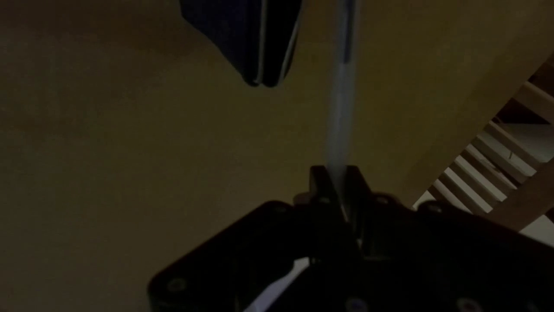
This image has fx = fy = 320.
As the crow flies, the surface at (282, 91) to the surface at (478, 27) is 23.0 centimetres.
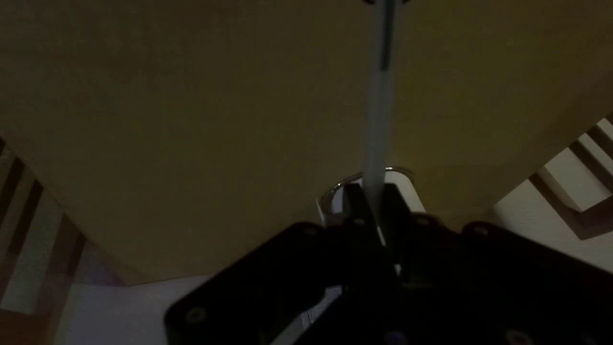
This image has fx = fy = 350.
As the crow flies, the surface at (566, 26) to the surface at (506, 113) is 11.7 centimetres.
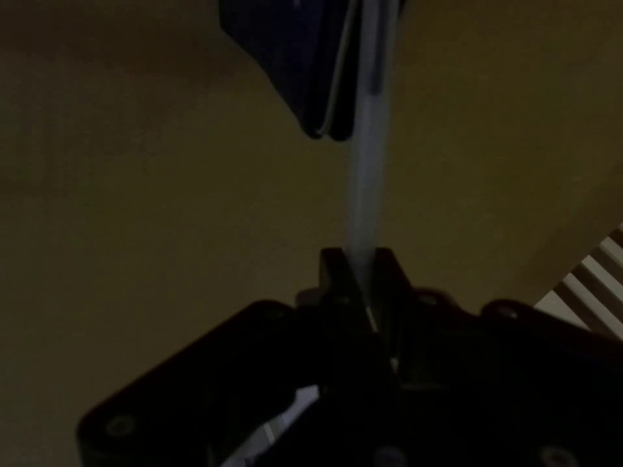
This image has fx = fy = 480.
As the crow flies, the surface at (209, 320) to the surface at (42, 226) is 18.3 centimetres.
